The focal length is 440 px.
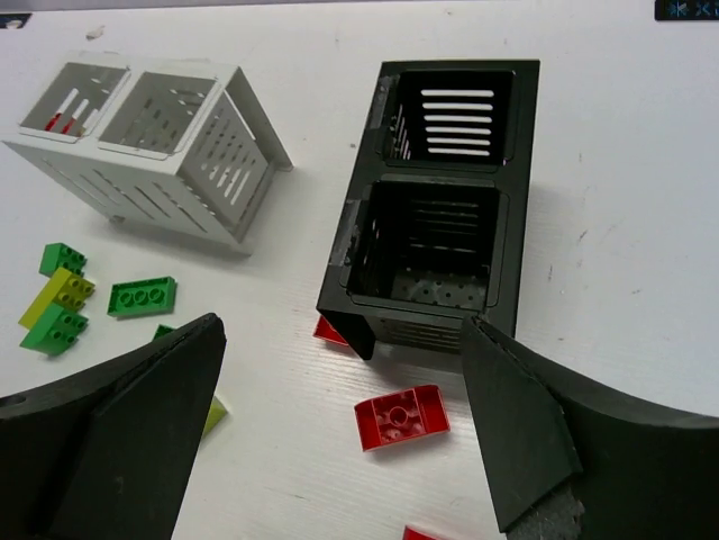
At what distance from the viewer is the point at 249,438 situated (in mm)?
355

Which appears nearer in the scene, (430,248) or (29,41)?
(430,248)

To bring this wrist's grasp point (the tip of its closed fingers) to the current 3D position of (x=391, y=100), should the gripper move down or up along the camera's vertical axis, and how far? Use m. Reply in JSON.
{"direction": "up", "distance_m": 0.134}

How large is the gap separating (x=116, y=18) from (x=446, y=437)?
0.72 metres

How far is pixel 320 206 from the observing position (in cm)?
43.1

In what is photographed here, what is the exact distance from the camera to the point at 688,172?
368 mm

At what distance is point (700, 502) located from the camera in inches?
2.00

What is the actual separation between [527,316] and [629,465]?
306 mm

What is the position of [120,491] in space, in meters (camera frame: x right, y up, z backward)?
(-0.048, -0.043, -0.087)

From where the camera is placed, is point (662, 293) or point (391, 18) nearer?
point (662, 293)

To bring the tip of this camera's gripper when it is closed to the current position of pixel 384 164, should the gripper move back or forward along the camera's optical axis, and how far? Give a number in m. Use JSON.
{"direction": "forward", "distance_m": 0.124}

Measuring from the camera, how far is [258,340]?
388mm

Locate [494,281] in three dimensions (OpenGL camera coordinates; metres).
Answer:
(0.070, -0.003, -0.230)

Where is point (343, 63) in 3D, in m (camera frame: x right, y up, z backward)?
(-0.019, 0.244, -0.502)

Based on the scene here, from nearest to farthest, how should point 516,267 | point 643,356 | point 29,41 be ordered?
1. point 516,267
2. point 643,356
3. point 29,41

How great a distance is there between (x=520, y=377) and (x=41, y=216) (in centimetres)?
58.5

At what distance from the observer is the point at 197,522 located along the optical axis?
0.34 meters

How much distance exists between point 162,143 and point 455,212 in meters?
0.28

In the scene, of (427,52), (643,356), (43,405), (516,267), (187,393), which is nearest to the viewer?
(43,405)

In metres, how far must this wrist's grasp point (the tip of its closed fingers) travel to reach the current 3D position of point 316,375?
0.23

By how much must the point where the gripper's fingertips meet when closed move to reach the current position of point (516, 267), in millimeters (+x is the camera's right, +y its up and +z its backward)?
(88, 21, -81)

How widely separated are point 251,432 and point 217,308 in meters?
0.12

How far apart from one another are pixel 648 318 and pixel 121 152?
41.6cm

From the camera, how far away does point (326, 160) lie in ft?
1.48

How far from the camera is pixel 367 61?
0.50m

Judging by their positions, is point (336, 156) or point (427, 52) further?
point (427, 52)

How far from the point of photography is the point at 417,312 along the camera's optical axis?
0.23 meters
